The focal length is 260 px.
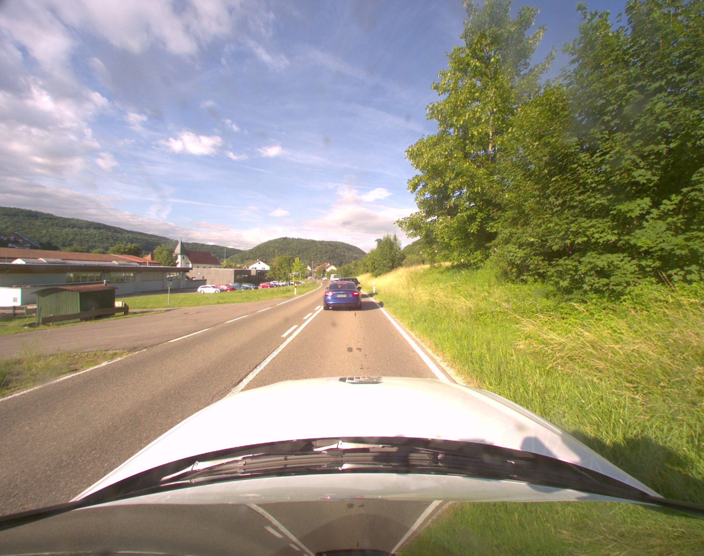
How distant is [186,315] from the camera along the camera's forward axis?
1306cm

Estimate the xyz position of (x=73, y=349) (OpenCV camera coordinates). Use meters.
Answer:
(-7.00, 1.77, 6.51)

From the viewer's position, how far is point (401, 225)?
1633cm

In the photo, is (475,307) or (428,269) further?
(428,269)

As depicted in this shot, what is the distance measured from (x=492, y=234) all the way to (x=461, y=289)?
3.91m

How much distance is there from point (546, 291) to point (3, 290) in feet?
172

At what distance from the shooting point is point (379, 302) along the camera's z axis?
16.6 m

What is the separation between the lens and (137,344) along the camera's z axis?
6294mm

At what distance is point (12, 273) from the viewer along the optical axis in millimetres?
32131

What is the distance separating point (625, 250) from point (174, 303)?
1309 inches

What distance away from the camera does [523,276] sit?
9.58 metres

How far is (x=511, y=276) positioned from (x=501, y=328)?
3577 millimetres

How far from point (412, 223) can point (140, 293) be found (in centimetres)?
5234

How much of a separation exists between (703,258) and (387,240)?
41142mm

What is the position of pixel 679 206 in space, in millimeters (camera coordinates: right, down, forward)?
(7125, -1515, 5809)

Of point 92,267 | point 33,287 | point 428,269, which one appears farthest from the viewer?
point 92,267

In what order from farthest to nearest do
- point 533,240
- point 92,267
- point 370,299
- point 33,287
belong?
point 92,267 > point 33,287 > point 370,299 > point 533,240

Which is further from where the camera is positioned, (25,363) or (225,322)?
(225,322)

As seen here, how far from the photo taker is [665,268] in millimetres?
5966

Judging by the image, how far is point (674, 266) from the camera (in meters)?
6.15

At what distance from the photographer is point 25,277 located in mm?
33239

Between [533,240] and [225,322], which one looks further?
[225,322]

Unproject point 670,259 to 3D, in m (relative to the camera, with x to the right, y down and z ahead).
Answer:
(6.90, -0.36, 5.79)
